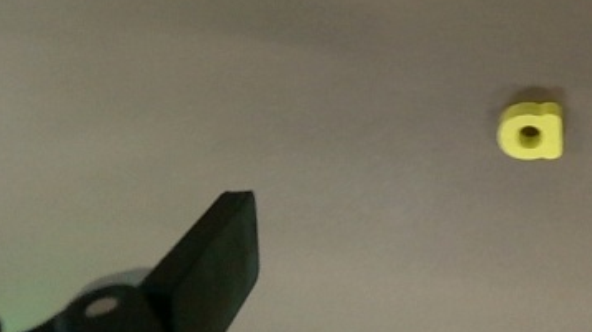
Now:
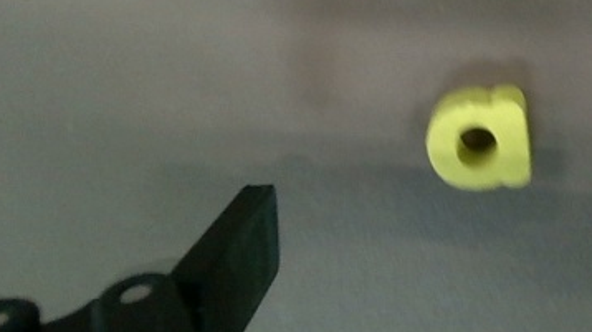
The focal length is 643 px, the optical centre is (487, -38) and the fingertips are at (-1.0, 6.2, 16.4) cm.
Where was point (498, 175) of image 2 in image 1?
[542, 153]
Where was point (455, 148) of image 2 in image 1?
[515, 137]
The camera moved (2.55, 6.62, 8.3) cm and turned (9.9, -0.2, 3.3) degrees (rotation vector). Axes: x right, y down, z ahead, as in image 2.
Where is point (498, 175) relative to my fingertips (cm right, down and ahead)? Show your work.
Match in image 1: (542, 153)
Lens distortion: small
Corrected for the turn = (542, 153) rotated by (-9.9, 0.2, -3.3) degrees = (563, 278)
Shift in y = 278 - 175 = 103 px
Pixels from centre = 278 - (-38) = 316 px
Depth = (focal length * move down - pixels from centre * move ahead) / shift = (643 * 6.62 - 316 * 8.3) / 103 = (4256.66 - 2622.8) / 103 = 1633.86 / 103 = 15.9 cm
Right of the camera = (x - centre x) * depth / focal length = (498 - 487) * 15.9 / 643 = 0.3 cm
Down from the camera = (y - centre y) * depth / focal length = (175 - (-38)) * 15.9 / 643 = 5.3 cm
From the fingertips = (right, down, depth) - fingertips = (0.3, 5.3, 15.9) - (-1.0, 6.2, 16.4) = (1.3, -0.9, -0.5) cm
Between the fingers? yes
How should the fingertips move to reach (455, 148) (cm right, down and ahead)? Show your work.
Match in image 1: (515, 137)
Lens distortion: small
Corrected for the turn = (515, 137) rotated by (-9.9, 0.2, -3.3) degrees = (533, 261)
Shift in y = 261 - 148 = 113 px
Pixels from centre = 261 - (-38) = 299 px
Depth = (focal length * move down - pixels from centre * move ahead) / shift = (643 * 6.62 - 299 * 8.3) / 113 = (4256.66 - 2481.7) / 113 = 1774.96 / 113 = 15.7 cm
Right of the camera = (x - centre x) * depth / focal length = (455 - 487) * 15.7 / 643 = -0.8 cm
Down from the camera = (y - centre y) * depth / focal length = (148 - (-38)) * 15.7 / 643 = 4.5 cm
From the fingertips = (right, down, depth) - fingertips = (-0.8, 4.5, 15.7) - (-1.0, 6.2, 16.4) = (0.2, -1.7, -0.7) cm
Between the fingers? maybe
